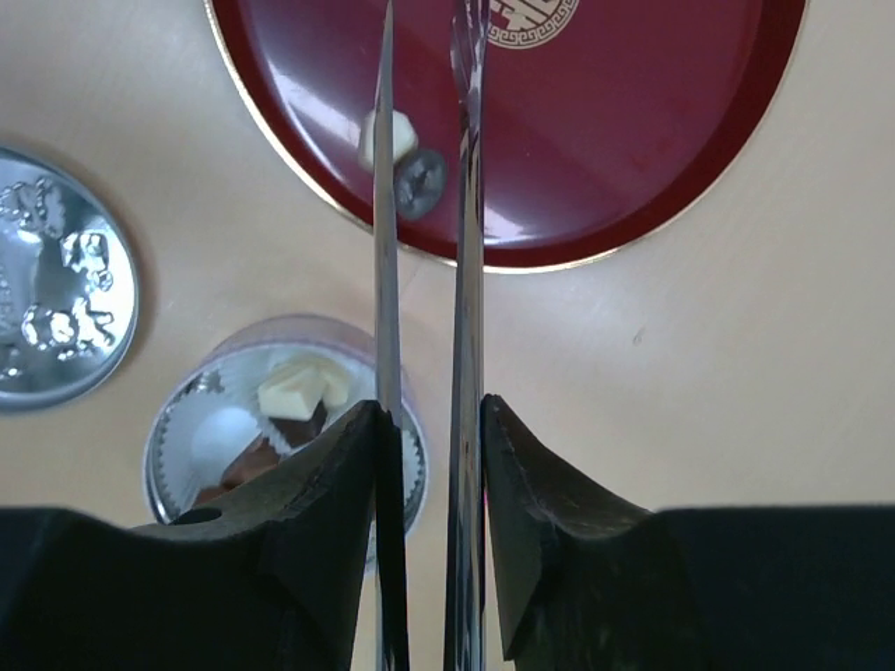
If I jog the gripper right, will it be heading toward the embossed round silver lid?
No
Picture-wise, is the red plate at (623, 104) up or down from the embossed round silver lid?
up
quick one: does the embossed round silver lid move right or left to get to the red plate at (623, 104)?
right
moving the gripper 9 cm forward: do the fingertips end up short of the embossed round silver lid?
Yes
